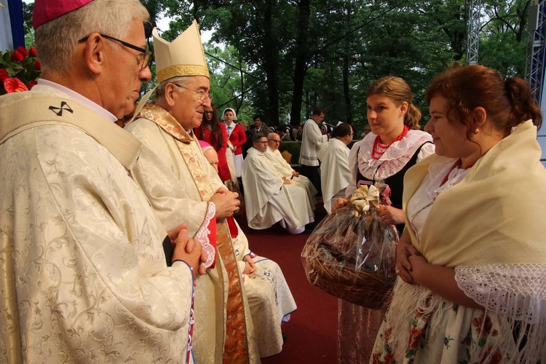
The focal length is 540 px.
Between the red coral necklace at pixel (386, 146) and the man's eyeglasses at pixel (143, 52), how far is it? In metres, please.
1.11 meters
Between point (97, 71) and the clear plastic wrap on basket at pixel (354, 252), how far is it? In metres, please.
0.93 meters
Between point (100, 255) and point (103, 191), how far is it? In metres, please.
0.13 meters
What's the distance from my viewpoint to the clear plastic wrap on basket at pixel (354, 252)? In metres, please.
1.67 meters
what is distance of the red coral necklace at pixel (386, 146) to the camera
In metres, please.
2.03 meters
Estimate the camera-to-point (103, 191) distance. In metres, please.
1.07 meters
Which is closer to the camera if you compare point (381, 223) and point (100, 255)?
point (100, 255)
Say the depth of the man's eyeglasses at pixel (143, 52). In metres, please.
1.20 meters
